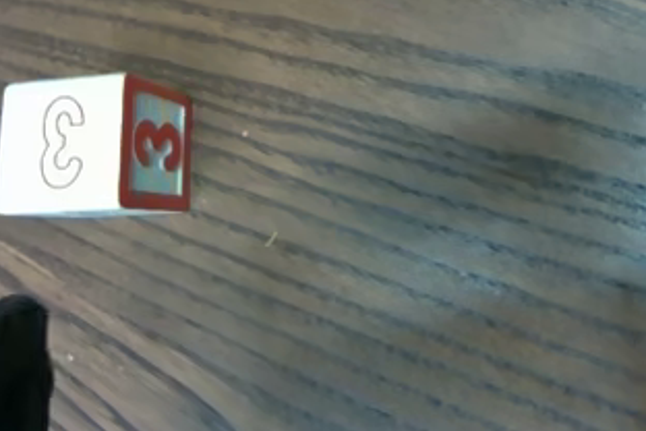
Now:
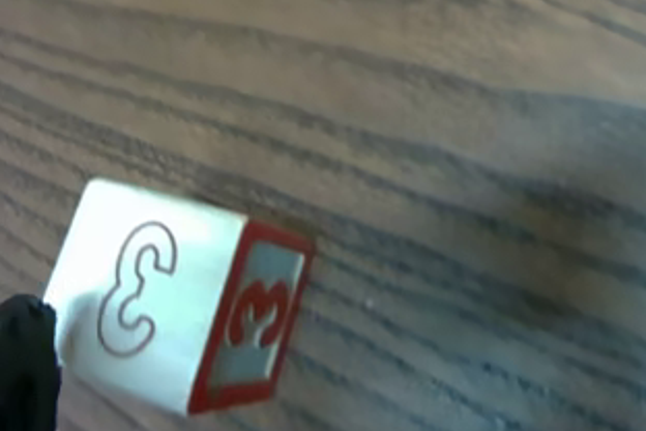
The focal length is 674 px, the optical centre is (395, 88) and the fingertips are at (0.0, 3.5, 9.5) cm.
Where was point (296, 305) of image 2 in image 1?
[187, 140]
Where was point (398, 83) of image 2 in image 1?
out of view
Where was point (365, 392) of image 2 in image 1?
[247, 194]
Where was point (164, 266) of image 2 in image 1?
[76, 122]
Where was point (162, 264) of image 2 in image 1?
[75, 121]
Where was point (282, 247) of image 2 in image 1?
[162, 97]
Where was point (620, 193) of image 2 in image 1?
[414, 35]
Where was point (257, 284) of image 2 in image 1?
[148, 123]
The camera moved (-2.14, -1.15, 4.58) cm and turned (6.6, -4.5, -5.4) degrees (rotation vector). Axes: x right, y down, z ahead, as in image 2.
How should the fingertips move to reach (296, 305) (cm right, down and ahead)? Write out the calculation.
Same point in image 1: (187, 140)
Lens distortion: small
Without the rotation = (187, 140) rotated by (-6.6, 4.5, 5.4) degrees = (234, 200)
Disparity in y = 200 - 305 = -105 px
Pixels from centre = 200 - 88 = 112 px
Depth = (focal length × move down - pixels from centre × move ahead) / disparity = (674 × (-1.15) - 112 × 4.58) / (-105) = (-775.1 - 512.96) / (-105) = -1288.06 / (-105) = 12.3 cm
Right of the camera = (x - centre x) × depth / focal length = (296 - 395) × 12.3 / 674 = -1.8 cm
Down from the camera = (y - centre y) × depth / focal length = (305 - 88) × 12.3 / 674 = 4.0 cm
Offset = (right, down, depth) - fingertips = (-1.8, 4.0, 12.3) - (0.0, 3.5, 9.5) = (-1.8, 0.5, 2.8) cm
Would closing now pinch that exact spot? no
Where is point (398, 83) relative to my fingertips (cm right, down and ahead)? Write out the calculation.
Same point in image 1: out of view, so can't triangulate
Estimated depth ≈ 13.5 cm
Right of the camera = (x - centre x) × depth / focal length = (398 - 395) × 13.5 / 674 = 0.1 cm
Down from the camera = (y - centre y) × depth / focal length = (83 - 88) × 13.5 / 674 = -0.1 cm
Offset = (right, down, depth) - fingertips = (0.1, -0.1, 13.5) - (0.0, 3.5, 9.5) = (0.1, -3.6, 4.0) cm
Would closing now pinch that exact spot? no
